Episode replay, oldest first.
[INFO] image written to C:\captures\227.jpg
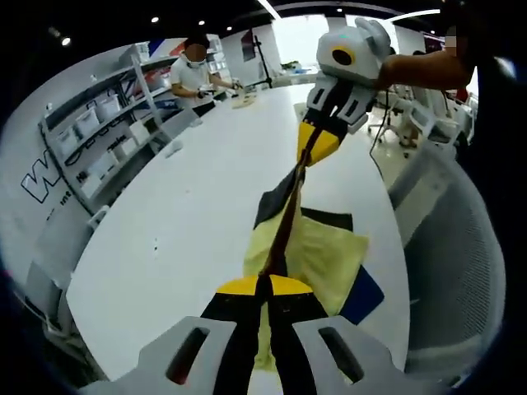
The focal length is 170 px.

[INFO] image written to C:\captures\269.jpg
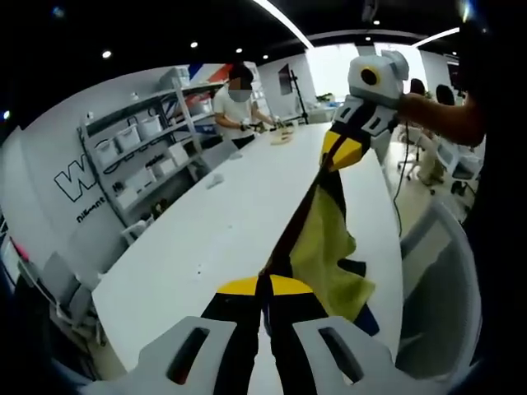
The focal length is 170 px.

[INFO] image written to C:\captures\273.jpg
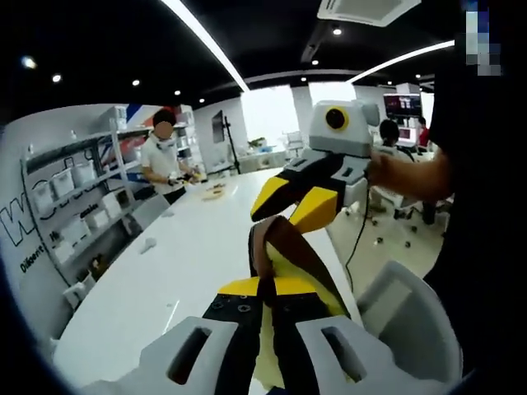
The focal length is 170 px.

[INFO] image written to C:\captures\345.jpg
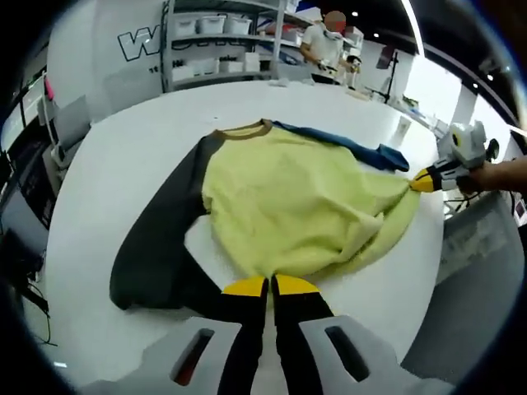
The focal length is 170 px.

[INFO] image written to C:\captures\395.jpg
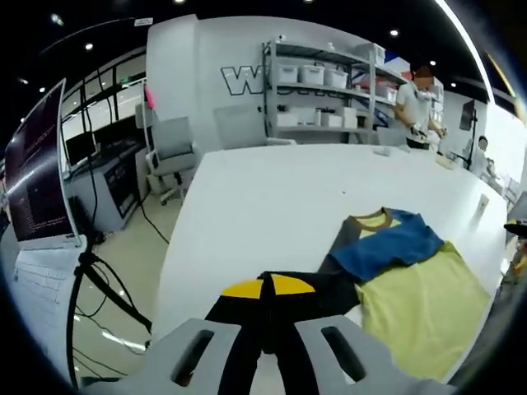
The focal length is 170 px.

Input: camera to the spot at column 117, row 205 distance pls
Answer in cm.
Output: 133.3
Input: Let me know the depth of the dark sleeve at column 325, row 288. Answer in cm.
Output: 23.4
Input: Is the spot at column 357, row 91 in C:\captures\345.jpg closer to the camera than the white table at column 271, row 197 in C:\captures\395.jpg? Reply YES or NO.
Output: NO
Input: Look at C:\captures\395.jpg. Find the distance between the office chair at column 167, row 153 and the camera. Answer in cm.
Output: 195.4
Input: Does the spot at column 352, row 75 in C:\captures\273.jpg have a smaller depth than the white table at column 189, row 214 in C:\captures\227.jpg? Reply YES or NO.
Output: NO
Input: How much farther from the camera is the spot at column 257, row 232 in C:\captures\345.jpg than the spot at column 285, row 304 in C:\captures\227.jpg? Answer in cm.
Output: 10.1
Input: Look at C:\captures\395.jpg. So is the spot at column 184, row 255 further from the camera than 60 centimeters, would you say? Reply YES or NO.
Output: NO
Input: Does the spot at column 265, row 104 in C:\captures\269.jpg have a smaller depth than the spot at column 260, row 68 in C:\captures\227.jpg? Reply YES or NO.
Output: NO
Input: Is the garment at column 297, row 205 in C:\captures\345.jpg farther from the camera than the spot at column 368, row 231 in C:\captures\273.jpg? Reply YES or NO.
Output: NO
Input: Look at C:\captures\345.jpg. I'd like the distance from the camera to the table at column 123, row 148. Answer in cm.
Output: 30.8
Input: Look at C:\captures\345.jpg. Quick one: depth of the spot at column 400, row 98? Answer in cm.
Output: 237.5
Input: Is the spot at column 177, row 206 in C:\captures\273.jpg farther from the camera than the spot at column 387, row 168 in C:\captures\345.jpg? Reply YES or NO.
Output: YES
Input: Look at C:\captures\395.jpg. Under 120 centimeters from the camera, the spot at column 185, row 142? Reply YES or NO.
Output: NO
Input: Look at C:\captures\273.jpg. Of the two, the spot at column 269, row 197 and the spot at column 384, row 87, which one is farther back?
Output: spot at column 384, row 87
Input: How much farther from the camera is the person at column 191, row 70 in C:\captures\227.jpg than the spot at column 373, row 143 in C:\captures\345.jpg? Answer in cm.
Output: 76.5
